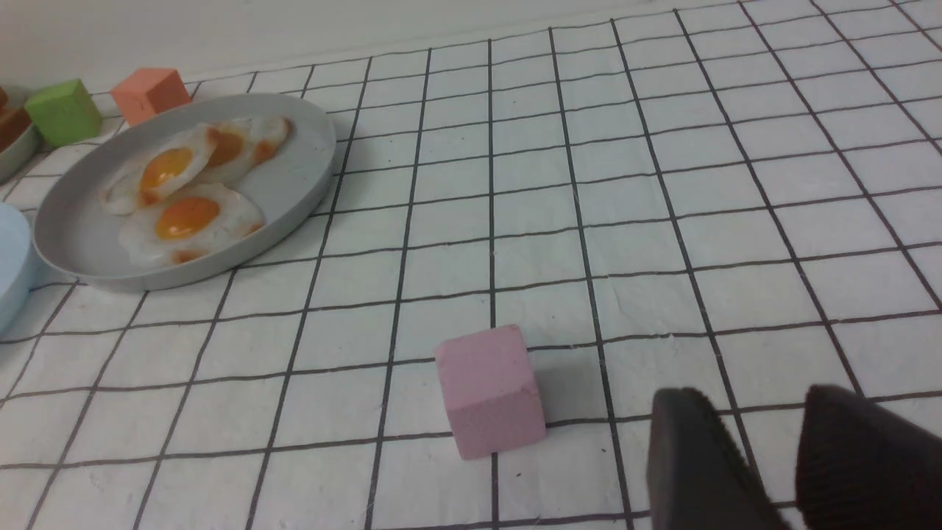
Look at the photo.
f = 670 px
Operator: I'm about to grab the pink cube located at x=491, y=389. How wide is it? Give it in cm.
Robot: 3.5 cm
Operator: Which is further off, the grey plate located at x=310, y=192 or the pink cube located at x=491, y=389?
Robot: the grey plate
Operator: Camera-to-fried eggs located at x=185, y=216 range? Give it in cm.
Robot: 40.0 cm
